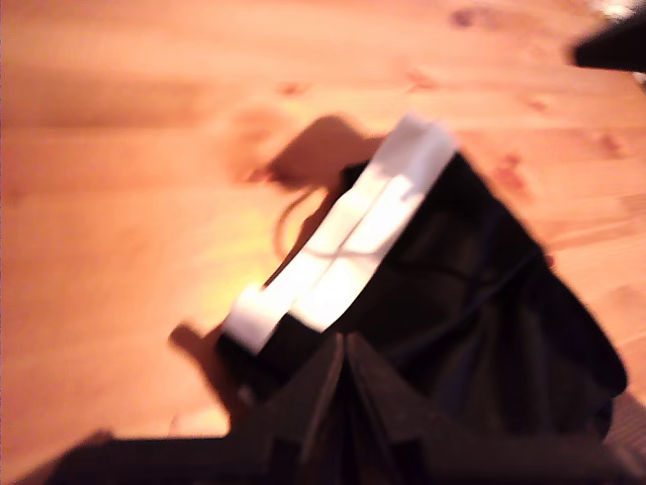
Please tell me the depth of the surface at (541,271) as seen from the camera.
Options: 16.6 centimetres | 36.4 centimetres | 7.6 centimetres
36.4 centimetres

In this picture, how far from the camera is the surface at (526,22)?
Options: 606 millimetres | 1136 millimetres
606 millimetres

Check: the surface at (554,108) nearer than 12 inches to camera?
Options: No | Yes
No

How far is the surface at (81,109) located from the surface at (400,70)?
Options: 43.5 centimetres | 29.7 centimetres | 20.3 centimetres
29.7 centimetres

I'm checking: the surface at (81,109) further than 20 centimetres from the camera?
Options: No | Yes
Yes

